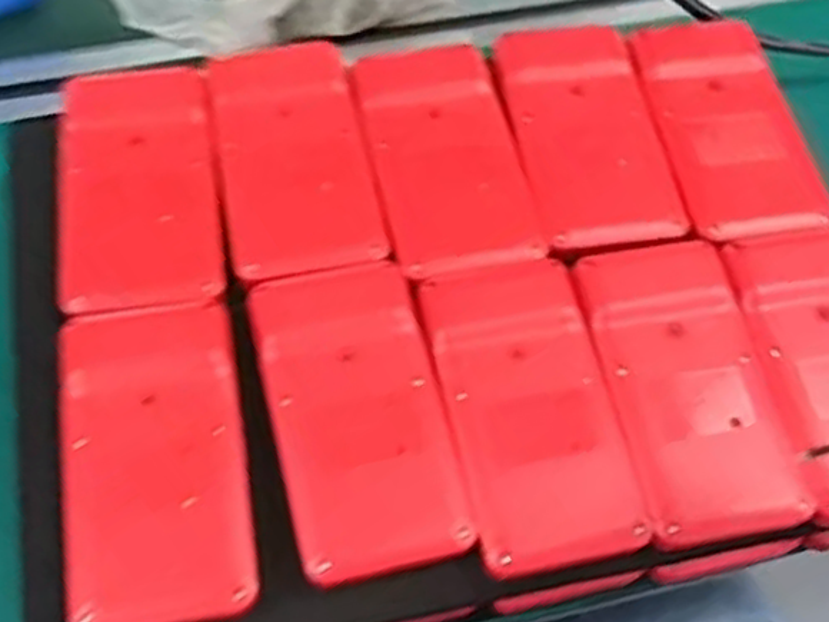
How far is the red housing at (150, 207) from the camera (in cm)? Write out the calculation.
Edge pixels: (139, 71), (139, 309)
Actual span ≈ 9.8 cm
Span in the image = 309 - 71 = 238 px
Focal length ≈ 930 px
Depth = focal length · actual span / span in the image = 930 · 9.8 / 238 = 38.3 cm
